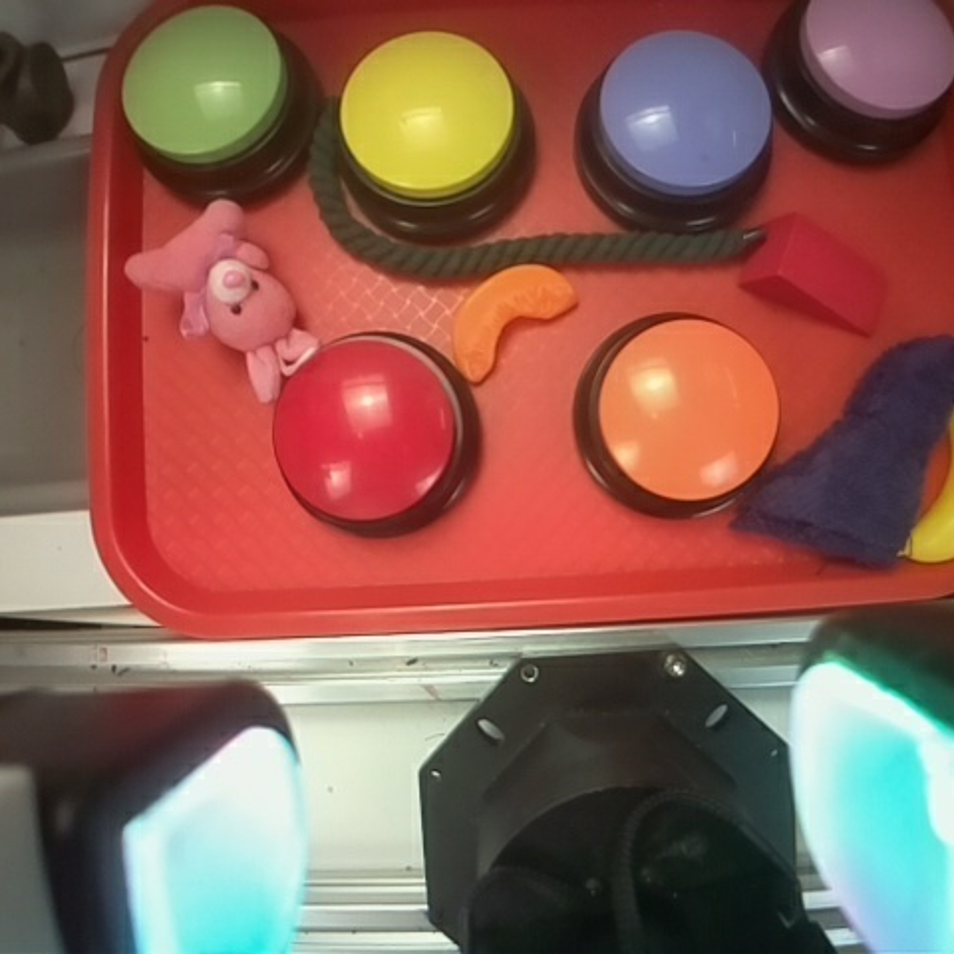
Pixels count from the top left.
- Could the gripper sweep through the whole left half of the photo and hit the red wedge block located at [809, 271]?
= no
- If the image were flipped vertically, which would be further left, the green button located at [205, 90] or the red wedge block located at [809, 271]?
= the green button
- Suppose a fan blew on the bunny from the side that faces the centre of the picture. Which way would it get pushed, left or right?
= left
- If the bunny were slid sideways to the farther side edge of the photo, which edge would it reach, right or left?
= right
